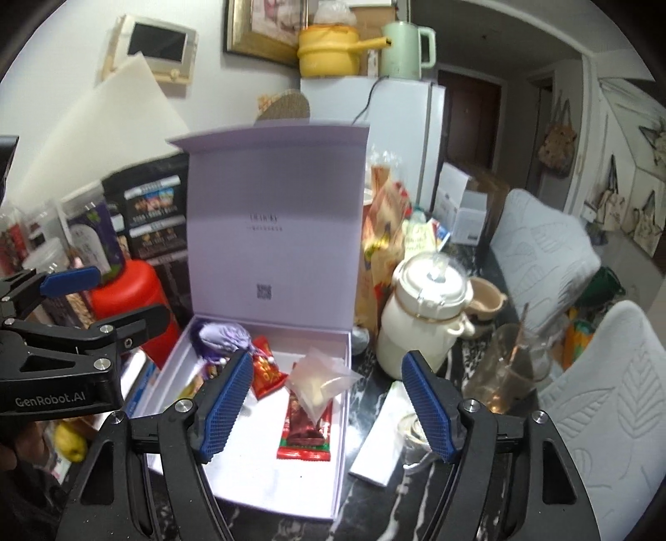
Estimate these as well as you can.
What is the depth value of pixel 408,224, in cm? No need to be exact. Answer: 60 cm
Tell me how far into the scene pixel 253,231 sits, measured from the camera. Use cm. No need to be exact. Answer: 29 cm
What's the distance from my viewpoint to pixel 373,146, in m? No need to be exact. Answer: 0.79 m
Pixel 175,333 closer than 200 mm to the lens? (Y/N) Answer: N
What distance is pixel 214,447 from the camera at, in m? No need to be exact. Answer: 0.07 m
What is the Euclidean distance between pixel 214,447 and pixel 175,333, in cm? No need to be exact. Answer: 30 cm
